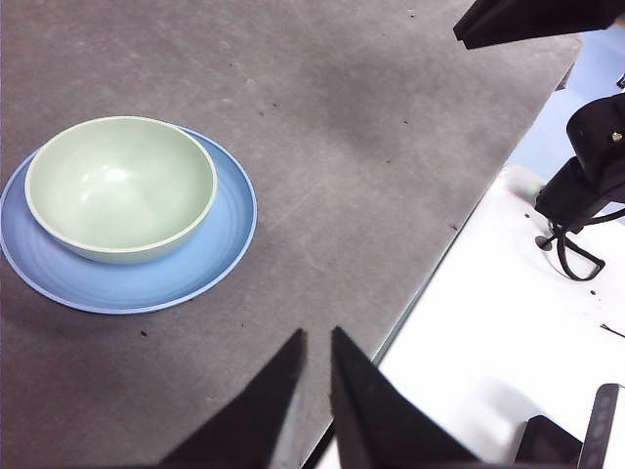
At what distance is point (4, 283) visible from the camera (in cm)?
33.8

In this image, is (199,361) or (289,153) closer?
(199,361)

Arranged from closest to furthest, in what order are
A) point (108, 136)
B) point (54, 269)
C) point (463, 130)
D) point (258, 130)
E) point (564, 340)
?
point (54, 269), point (108, 136), point (564, 340), point (258, 130), point (463, 130)

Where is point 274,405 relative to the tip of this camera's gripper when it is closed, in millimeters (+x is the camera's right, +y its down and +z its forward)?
(-9, 2, -41)

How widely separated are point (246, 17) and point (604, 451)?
613 millimetres

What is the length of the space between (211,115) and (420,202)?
0.814ft

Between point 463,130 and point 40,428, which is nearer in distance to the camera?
point 40,428

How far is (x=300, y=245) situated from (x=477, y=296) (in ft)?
0.587

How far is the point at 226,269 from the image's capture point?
36.9cm

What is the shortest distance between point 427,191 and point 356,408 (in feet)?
1.440

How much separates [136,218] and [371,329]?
0.230 m

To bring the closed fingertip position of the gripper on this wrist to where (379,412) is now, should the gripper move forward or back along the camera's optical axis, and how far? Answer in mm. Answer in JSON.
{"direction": "back", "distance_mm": 44}

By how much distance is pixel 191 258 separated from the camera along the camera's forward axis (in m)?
0.384

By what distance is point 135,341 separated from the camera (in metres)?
0.336

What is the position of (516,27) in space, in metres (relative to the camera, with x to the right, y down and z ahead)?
(0.119, -0.126, 0.271)

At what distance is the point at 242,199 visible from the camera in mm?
422

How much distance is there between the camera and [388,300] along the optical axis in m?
0.406

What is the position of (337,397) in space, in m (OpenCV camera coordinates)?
(0.004, 0.038, 0.104)

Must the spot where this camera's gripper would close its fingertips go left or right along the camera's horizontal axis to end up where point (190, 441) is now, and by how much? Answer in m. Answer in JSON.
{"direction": "left", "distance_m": 0.022}

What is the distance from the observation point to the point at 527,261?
1.545ft

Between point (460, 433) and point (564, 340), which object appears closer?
point (460, 433)

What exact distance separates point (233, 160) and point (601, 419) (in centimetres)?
36.2

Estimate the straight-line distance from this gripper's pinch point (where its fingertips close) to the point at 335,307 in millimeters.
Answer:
270

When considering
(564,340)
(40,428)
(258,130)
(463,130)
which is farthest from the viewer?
(463,130)

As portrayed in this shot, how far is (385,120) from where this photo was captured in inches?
21.73

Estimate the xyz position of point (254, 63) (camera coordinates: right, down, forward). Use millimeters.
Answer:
(-82, -214, 556)

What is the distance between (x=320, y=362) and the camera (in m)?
0.360
